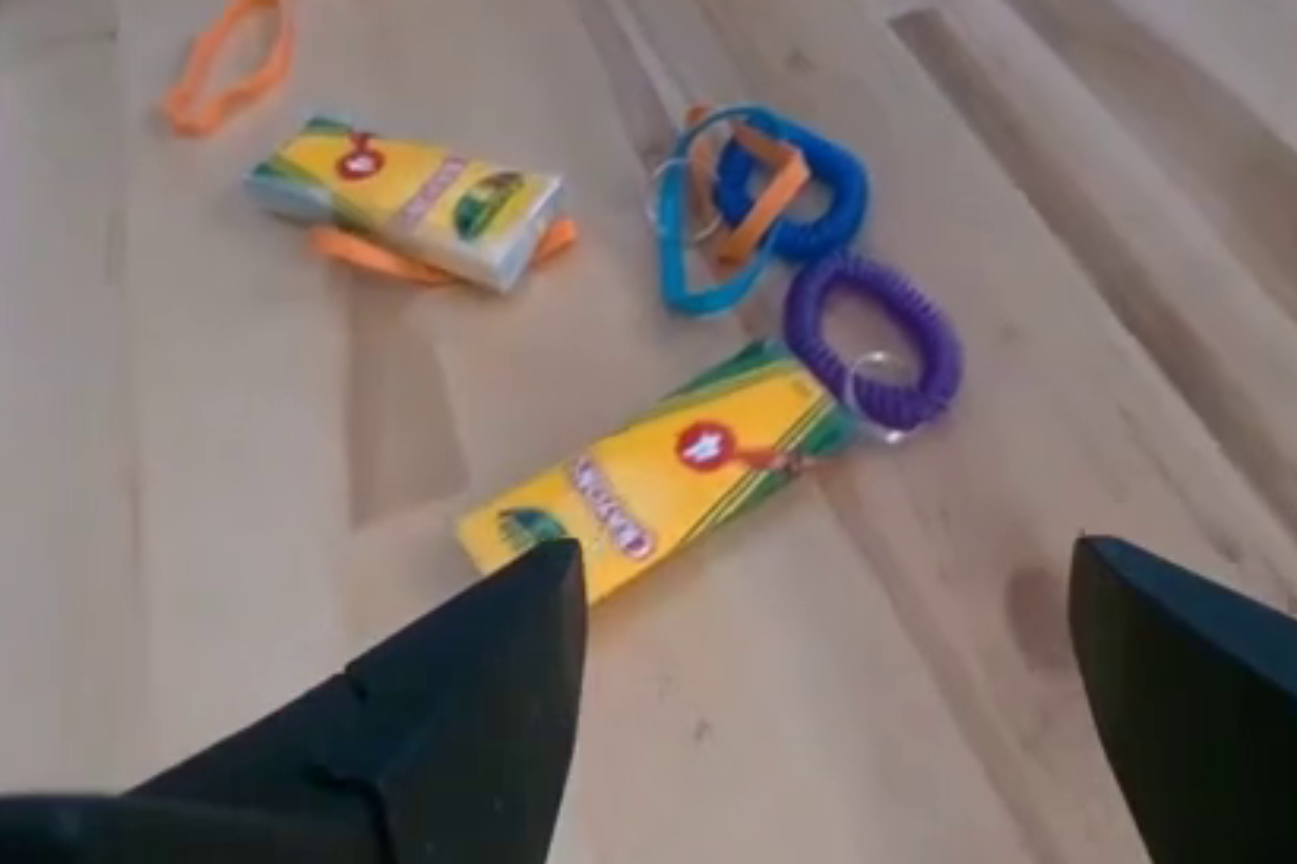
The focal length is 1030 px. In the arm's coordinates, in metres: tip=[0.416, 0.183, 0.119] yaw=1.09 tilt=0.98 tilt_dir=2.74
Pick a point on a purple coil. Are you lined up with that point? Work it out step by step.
Purple coil: pixel (871, 333)
Spot straight below the gripper: (876, 840)
Offset right in the picture ≈ 0.007 m
Offset up in the picture ≈ 0.132 m
Picture right, in the arm's axes = (cos(yaw), sin(yaw)) = (cos(1.09), sin(1.09)) = (0.462, 0.887)
Picture up, in the arm's axes = (-sin(yaw), cos(yaw)) = (-0.887, 0.462)
Move = offset right * picture right + offset up * picture up = 0.007 * (0.462, 0.887) + 0.132 * (-0.887, 0.462) = (-0.114, 0.067) m
Target = tip + move = (0.416, 0.183) + (-0.114, 0.067) = (0.302, 0.250) m
Distance to move = sqrt((-0.114)^2 + 0.067^2) = 0.132 m
Lined up (within 0.02 m)? 0.132 >= 0.02, so no
